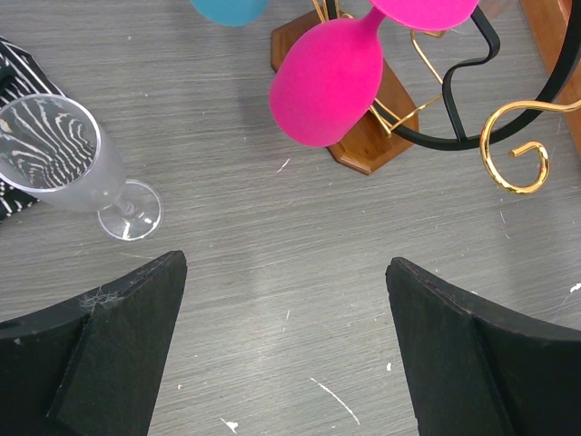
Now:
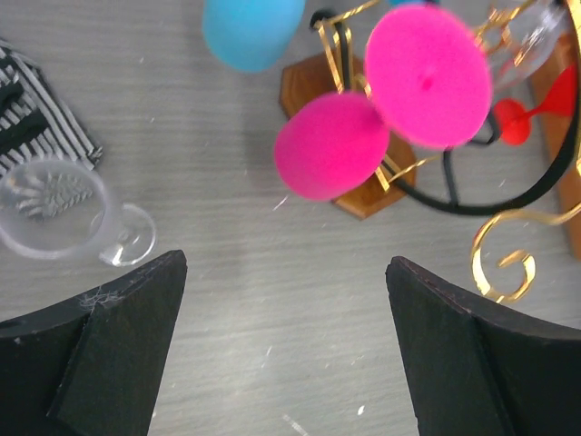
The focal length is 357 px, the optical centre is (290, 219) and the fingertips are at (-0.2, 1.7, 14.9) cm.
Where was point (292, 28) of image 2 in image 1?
out of view
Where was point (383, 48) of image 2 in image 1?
out of view
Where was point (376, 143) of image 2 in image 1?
[371, 59]
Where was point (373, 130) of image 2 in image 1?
[364, 44]
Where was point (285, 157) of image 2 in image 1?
[280, 103]
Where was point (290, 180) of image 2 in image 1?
[286, 126]
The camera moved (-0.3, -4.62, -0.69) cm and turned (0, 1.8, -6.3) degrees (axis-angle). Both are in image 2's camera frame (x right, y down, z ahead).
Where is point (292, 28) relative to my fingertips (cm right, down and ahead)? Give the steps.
Match in image 1: out of view, so can't triangulate
Depth ≈ 28.4 cm
Right of the camera = (x - centre x) * depth / focal length = (292 - 290) * 28.4 / 357 = 0.2 cm
Down from the camera = (y - centre y) * depth / focal length = (28 - 219) * 28.4 / 357 = -15.2 cm
From the fingertips = (right, down, depth) - fingertips = (0.2, -15.2, 28.4) - (-0.2, 1.7, 14.9) = (0.4, -16.9, 13.5) cm
Between the fingers? no
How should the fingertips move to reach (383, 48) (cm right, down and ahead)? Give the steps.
Match in image 1: out of view, so can't triangulate
Depth ≈ 17.4 cm
Right of the camera = (x - centre x) * depth / focal length = (383 - 290) * 17.4 / 357 = 4.5 cm
Down from the camera = (y - centre y) * depth / focal length = (48 - 219) * 17.4 / 357 = -8.3 cm
From the fingertips = (right, down, depth) - fingertips = (4.5, -8.3, 17.4) - (-0.2, 1.7, 14.9) = (4.7, -10.0, 2.5) cm
Between the fingers? no
